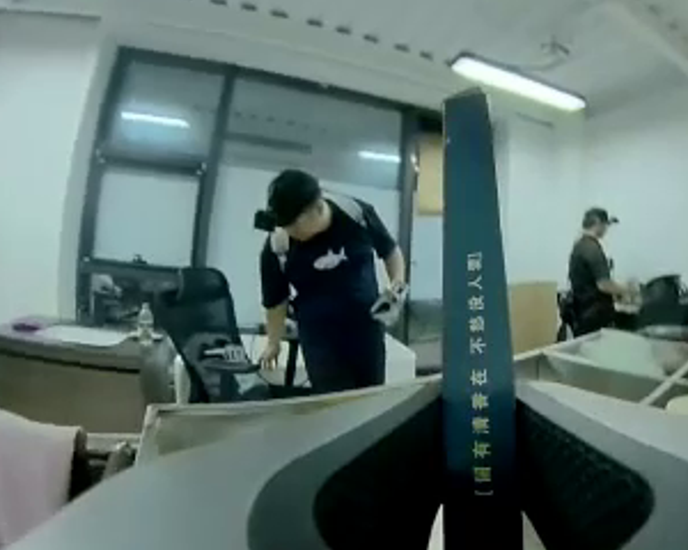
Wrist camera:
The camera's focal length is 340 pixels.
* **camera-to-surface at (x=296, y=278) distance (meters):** 1.54
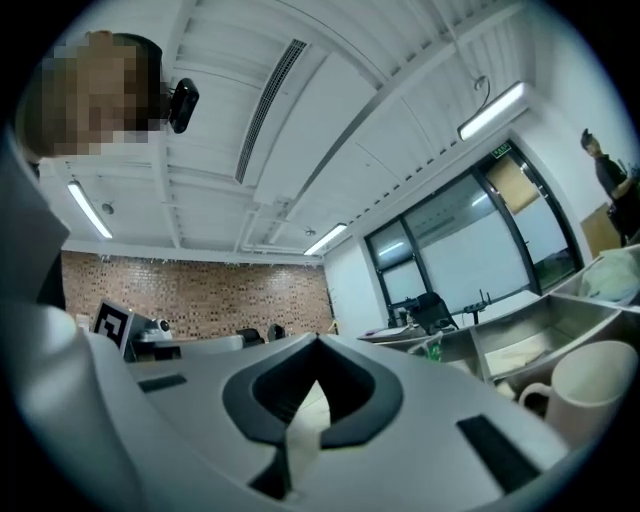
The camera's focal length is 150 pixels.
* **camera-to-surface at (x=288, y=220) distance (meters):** 2.56
